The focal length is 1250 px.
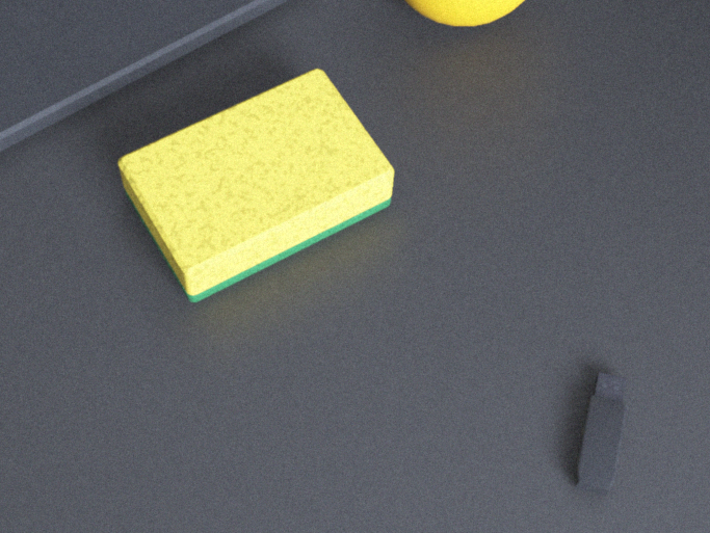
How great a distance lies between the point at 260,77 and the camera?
60.2cm

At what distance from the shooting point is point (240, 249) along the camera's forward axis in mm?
526

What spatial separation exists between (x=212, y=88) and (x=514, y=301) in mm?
178

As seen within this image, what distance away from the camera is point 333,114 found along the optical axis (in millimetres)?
558

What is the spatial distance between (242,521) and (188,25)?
0.242 metres

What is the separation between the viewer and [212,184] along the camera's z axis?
0.538 meters

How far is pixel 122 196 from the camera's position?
0.567 metres

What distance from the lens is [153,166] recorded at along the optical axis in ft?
1.777

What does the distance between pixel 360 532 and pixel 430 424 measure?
55 mm

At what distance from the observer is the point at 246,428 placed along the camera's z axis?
0.517 meters

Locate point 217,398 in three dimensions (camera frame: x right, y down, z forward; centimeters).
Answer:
(-5.7, 5.5, 52.3)

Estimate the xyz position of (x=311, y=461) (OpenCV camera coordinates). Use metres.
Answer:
(-0.018, 0.080, 0.511)

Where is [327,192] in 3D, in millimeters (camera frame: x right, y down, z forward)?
(-12, -32, 538)

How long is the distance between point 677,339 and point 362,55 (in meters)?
0.204

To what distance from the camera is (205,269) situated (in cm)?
52.3

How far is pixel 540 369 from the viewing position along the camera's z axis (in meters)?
0.534
